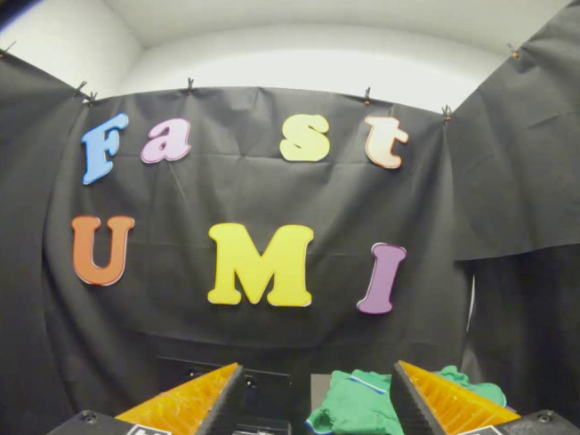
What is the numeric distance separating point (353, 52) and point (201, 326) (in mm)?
1623

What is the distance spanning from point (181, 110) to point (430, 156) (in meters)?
1.099

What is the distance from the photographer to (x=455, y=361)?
32.54 inches

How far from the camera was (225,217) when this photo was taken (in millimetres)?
1012

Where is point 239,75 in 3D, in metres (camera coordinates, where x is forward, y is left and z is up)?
(1.209, 0.261, 0.799)

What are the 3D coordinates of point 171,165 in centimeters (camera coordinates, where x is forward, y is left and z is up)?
(107.5, 48.1, 25.1)

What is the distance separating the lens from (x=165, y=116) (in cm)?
113.8

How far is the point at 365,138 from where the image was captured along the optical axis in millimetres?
1102

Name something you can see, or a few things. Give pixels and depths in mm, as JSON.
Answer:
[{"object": "green garment", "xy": [360, 408], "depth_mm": 384}]

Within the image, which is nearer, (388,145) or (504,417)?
(504,417)

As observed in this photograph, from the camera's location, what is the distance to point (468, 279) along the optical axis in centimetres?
90.9

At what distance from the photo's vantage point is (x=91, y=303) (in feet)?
3.055

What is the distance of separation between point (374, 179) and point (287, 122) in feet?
1.435

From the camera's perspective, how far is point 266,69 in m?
1.218

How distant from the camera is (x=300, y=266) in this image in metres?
0.968

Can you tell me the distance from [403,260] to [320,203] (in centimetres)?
38.6

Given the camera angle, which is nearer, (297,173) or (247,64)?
(297,173)

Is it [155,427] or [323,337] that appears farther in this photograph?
[323,337]
